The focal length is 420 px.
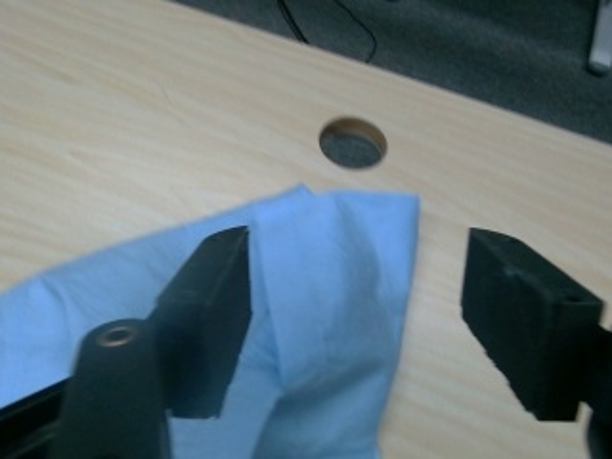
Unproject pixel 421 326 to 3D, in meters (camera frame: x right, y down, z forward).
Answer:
(0.066, 0.055, 0.235)

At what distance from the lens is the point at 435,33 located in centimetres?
135.9

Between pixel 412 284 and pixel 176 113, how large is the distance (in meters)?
0.198

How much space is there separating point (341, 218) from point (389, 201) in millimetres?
44

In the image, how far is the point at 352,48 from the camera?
128.9 cm

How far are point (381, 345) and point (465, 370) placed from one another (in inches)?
2.22

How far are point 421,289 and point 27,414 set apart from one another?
21.3cm

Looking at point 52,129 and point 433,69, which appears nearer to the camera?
point 52,129

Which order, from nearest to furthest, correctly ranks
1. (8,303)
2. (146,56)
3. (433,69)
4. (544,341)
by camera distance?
(544,341)
(8,303)
(146,56)
(433,69)

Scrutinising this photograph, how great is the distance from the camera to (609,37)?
1385mm

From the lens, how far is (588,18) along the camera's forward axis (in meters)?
1.480

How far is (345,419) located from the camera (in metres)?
0.193

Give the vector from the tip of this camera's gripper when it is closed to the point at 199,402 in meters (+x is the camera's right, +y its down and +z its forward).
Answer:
(-0.031, 0.022, -0.039)

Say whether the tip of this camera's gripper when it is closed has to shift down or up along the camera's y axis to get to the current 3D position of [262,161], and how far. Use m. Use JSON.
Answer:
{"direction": "up", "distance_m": 0.054}

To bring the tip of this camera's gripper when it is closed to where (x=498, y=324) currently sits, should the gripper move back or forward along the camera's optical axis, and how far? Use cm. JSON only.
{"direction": "back", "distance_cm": 2.8}

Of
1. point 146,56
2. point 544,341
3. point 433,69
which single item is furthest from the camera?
point 433,69

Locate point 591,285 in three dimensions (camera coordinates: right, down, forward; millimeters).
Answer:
(181, 36, 254)

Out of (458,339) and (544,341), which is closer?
(544,341)

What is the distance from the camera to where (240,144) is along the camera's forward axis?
0.285 metres

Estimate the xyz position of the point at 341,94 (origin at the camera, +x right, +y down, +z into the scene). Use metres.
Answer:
(0.027, -0.103, 0.316)

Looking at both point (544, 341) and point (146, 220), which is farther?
point (146, 220)

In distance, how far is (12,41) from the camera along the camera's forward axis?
0.317m

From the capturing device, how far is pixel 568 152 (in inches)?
12.13

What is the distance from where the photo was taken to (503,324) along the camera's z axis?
0.267ft

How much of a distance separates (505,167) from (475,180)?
0.095 feet

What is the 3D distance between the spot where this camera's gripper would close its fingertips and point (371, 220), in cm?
14.6

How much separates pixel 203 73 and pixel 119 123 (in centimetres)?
7.3
